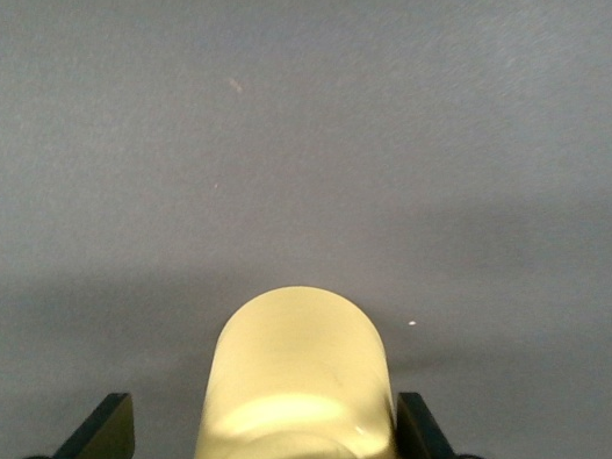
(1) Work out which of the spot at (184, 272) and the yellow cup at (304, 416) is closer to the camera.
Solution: the yellow cup at (304, 416)
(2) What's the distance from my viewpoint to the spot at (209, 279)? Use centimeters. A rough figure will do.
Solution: 19 cm
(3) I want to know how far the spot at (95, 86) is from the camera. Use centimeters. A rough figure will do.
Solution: 18 cm
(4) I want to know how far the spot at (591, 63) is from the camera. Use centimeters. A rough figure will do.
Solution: 19 cm
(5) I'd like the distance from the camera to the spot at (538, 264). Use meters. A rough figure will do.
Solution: 0.20 m
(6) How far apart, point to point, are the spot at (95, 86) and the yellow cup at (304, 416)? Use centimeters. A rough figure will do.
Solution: 15 cm
